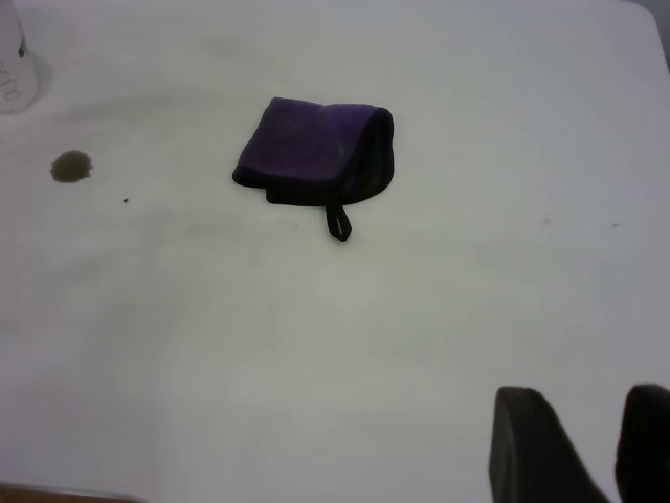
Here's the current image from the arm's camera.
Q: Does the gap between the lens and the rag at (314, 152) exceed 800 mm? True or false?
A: False
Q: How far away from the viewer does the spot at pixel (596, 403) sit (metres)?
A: Depth: 0.472 m.
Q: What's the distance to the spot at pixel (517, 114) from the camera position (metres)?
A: The spot at pixel (517, 114) sits about 0.613 m away.
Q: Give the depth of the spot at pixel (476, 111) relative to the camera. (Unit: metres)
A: Maybe 0.616 m.
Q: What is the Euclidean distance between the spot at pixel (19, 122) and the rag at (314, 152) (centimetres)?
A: They're about 28.4 cm apart.
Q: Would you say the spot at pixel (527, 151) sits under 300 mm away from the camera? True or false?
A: False
